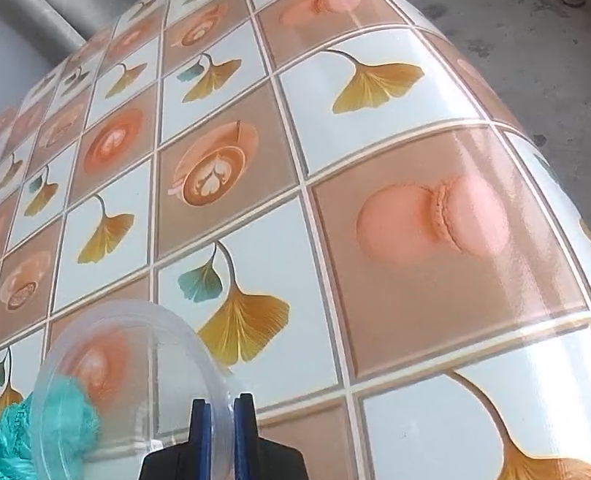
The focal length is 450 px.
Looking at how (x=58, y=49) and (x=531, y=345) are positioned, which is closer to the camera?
(x=531, y=345)

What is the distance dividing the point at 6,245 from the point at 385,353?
37.5cm

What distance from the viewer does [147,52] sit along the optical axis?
0.414m

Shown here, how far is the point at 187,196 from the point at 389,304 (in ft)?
0.479

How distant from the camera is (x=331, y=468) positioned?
0.143 meters

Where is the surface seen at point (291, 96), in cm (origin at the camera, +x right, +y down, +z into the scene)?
(0.0, -8.5, 25.6)

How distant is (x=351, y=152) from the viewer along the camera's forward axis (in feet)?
0.696

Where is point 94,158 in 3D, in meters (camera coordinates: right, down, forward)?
(-0.167, -0.073, 0.352)

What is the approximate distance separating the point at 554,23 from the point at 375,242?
97.6cm

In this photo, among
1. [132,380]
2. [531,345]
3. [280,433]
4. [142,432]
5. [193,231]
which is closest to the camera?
[531,345]

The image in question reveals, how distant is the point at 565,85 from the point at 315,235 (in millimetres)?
808

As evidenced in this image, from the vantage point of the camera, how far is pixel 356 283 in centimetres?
17.7

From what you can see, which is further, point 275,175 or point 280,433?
point 275,175

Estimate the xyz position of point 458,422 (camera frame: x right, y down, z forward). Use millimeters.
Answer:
(55, 57, 132)

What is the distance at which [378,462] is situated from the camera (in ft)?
0.449

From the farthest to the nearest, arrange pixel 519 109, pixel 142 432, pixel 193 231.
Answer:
1. pixel 519 109
2. pixel 193 231
3. pixel 142 432

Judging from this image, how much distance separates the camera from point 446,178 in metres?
0.182

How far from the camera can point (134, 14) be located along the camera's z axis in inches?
21.07

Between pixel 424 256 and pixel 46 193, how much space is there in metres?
0.347

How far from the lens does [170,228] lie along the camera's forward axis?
0.836 feet

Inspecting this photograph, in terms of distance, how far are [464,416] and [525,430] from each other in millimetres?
22

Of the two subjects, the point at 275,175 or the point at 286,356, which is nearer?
the point at 286,356

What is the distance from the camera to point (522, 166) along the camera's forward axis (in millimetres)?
179
